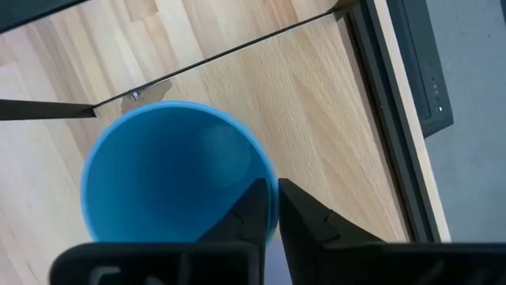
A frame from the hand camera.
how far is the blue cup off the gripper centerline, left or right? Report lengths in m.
left by 0.057
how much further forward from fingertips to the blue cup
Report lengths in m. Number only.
0.051
